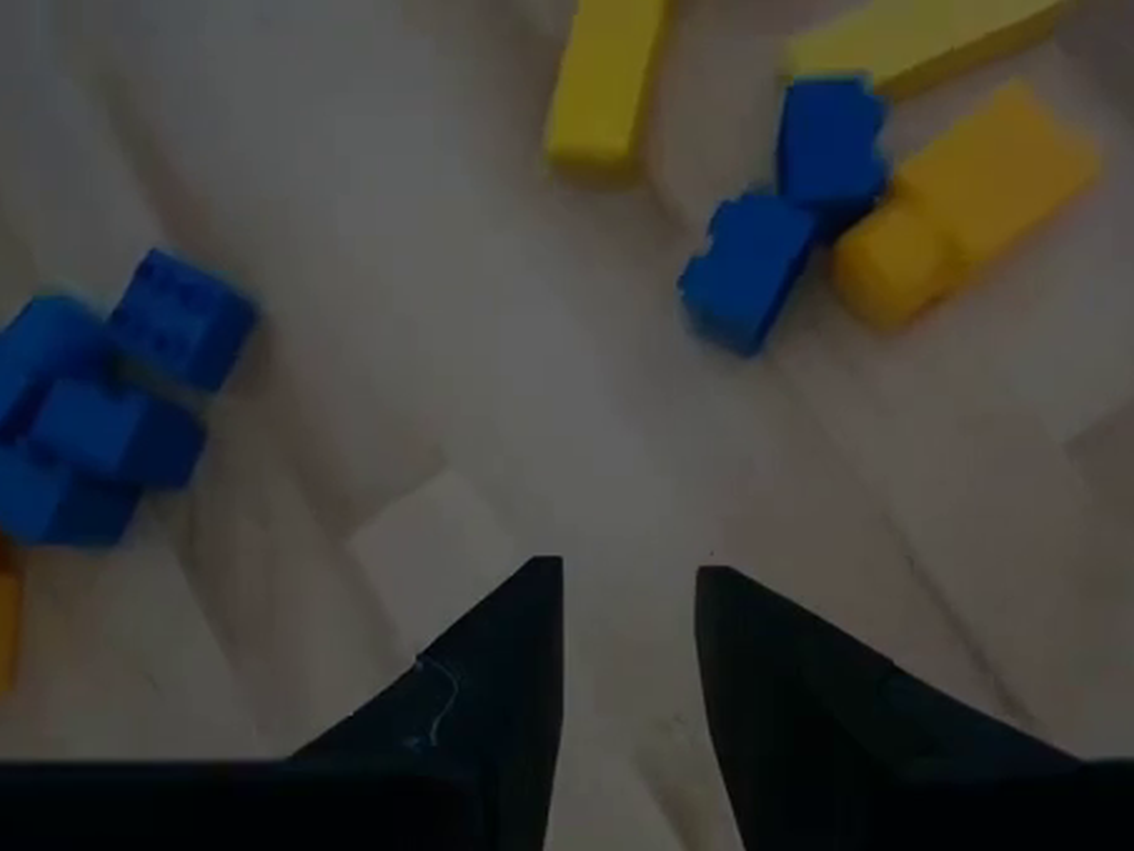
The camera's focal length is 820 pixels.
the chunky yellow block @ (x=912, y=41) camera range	21.6 cm.
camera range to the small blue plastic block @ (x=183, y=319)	24.1 cm.
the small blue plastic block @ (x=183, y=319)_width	3.6 cm.
